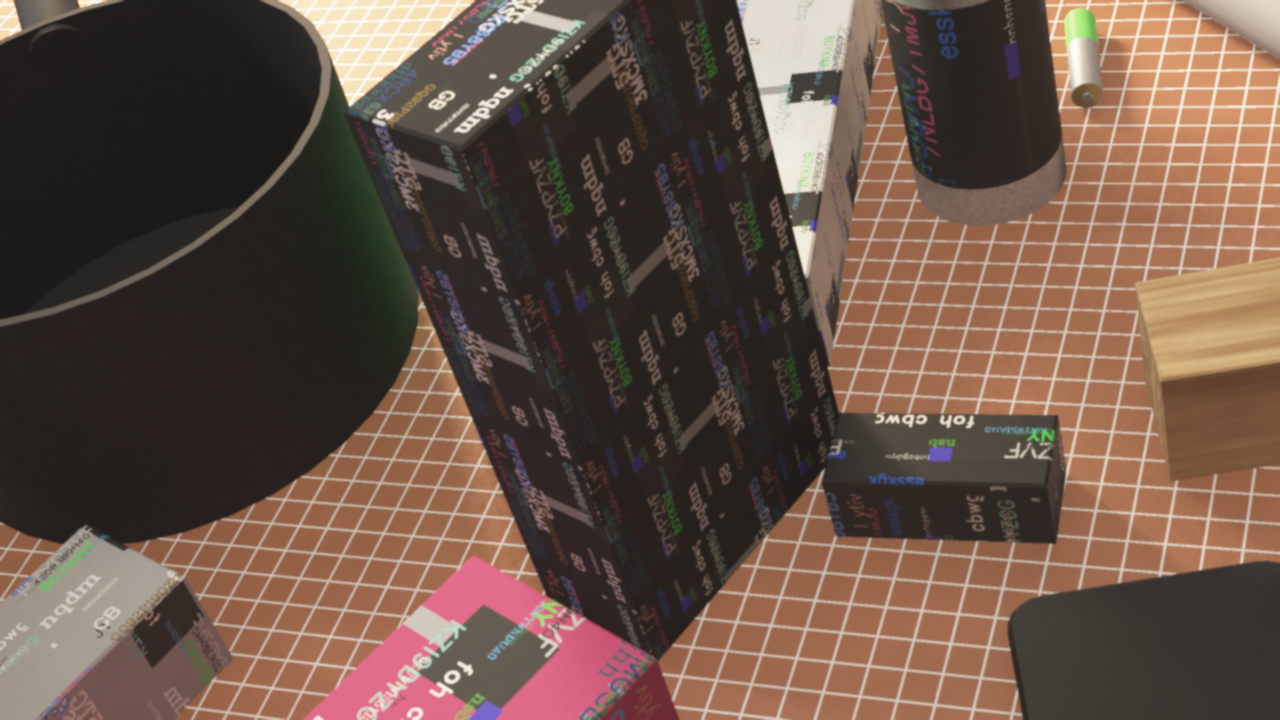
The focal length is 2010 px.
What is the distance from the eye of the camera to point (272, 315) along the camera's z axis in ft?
1.960

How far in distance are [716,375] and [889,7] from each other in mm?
145

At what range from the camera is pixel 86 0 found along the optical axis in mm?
898

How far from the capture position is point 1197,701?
0.482 m

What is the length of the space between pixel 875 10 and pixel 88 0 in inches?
14.78

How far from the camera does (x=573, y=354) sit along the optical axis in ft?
1.557

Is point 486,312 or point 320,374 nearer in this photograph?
point 486,312

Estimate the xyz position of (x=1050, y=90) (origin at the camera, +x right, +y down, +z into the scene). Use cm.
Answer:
(12.6, -8.3, 62.0)

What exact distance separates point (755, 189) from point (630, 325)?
53mm

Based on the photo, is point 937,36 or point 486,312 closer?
point 486,312

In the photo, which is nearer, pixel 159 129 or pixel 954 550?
pixel 954 550

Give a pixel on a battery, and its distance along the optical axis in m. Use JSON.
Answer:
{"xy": [1083, 58], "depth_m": 0.673}

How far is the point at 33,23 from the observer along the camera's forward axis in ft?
2.268

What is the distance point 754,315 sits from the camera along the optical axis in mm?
528

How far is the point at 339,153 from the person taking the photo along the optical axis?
0.615 metres

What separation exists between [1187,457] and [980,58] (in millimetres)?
137

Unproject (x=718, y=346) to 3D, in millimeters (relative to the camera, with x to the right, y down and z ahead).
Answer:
(20, -3, 519)

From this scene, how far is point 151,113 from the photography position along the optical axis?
716 millimetres
